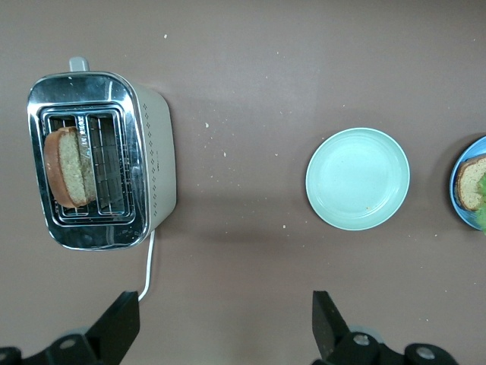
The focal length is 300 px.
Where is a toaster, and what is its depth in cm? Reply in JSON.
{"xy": [120, 117], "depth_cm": 39.0}
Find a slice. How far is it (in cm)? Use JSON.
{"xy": [70, 175], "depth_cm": 37.2}
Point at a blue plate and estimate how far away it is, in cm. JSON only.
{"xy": [471, 151], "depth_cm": 55.9}
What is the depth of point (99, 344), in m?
0.112
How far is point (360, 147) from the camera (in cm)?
56.4
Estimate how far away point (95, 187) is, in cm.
40.8
